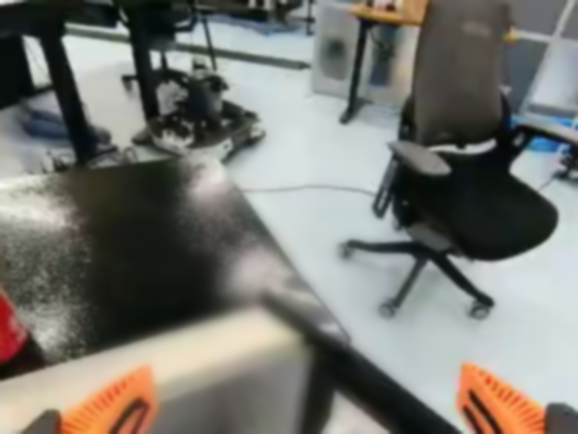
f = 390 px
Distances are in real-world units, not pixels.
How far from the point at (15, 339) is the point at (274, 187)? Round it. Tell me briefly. I get 2.0 m.
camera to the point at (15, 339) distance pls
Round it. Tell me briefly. About 0.3 m from the camera.
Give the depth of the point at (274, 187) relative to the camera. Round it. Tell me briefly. Roughly 2.2 m.
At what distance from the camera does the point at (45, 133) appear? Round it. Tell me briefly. Depth: 2.6 m.
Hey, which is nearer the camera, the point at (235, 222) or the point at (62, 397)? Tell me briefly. The point at (62, 397) is closest.
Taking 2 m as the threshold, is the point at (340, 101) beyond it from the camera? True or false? true
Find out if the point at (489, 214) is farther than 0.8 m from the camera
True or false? true
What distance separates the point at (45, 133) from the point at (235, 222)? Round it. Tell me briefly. Somewhere around 2.6 m.
